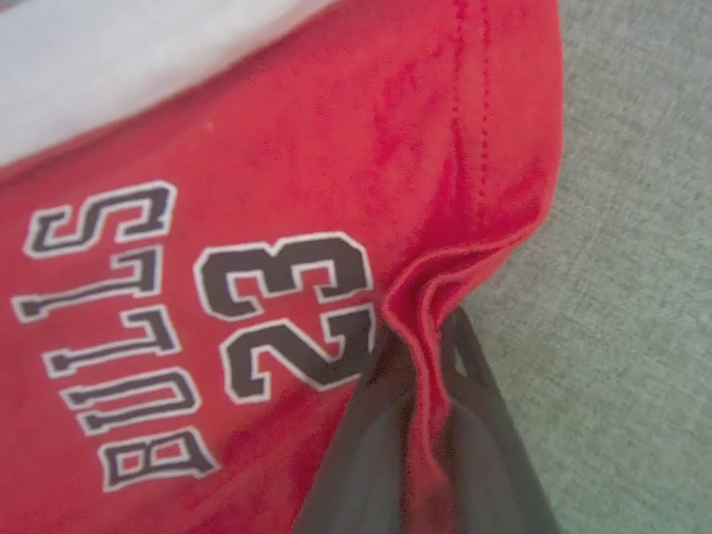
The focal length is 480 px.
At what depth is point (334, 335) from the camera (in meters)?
0.092

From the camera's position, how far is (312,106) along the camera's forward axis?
9.6 centimetres

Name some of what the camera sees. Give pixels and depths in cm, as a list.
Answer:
- garment (177, 309): 9.5 cm

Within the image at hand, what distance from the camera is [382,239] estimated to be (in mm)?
92

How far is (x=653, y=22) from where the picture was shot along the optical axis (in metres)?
0.095

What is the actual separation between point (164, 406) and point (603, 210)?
0.097 m

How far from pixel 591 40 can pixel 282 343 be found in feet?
0.297

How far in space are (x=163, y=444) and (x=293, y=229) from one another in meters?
0.049

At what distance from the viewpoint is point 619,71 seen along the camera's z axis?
95mm

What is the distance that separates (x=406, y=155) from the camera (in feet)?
0.307

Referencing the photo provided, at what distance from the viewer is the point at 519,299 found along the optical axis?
0.096 meters

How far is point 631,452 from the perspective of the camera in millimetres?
91

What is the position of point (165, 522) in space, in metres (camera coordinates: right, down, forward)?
(-0.038, 0.051, 0.098)

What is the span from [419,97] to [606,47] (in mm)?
43

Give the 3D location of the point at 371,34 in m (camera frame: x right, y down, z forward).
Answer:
(0.003, -0.047, 0.095)
